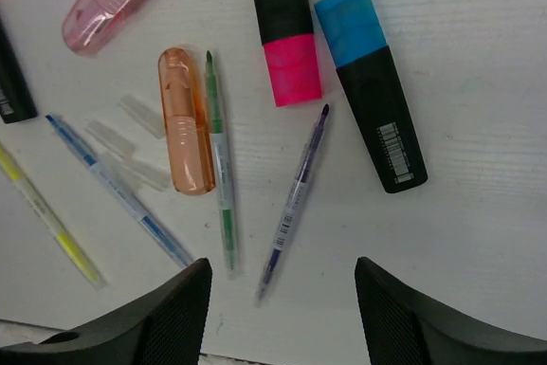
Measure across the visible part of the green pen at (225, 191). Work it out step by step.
Real size ≈ 14.2 cm
Edge pixels: (209, 52), (235, 272)
Size in pixels = √((235 - 209)² + (272 - 52)²) = 222 px
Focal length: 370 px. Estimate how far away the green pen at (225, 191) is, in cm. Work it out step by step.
Depth = focal length · real size / size in pixels = 370 · 14.2 / 222 = 23.7 cm
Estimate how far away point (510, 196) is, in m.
0.202
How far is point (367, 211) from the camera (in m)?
0.224
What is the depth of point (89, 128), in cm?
24.7
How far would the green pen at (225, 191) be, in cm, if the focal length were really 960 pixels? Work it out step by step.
Depth = focal length · real size / size in pixels = 960 · 14.2 / 222 = 61.4 cm
